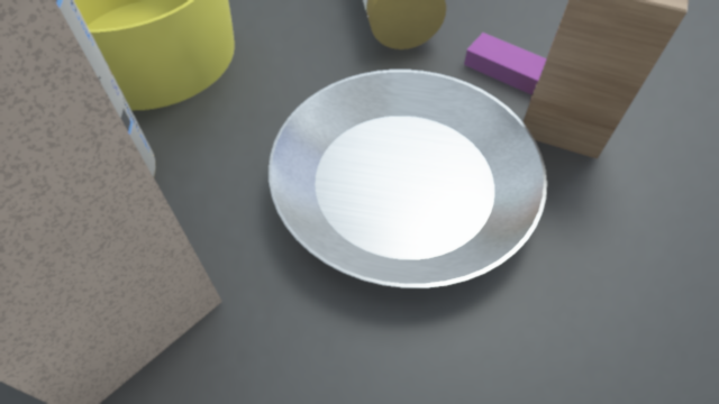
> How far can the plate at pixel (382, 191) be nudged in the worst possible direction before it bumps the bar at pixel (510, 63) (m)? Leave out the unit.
0.036
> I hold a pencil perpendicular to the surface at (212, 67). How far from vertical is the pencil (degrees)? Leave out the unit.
85
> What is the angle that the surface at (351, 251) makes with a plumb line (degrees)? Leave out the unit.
55
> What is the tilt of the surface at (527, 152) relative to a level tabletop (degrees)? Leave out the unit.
40
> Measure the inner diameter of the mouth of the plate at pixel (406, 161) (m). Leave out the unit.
0.141
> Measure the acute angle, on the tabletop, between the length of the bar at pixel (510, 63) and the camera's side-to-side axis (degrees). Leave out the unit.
36
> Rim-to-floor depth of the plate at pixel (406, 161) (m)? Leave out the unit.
0.016
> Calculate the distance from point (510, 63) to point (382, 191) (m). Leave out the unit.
0.125
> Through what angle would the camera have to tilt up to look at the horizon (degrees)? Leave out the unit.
55
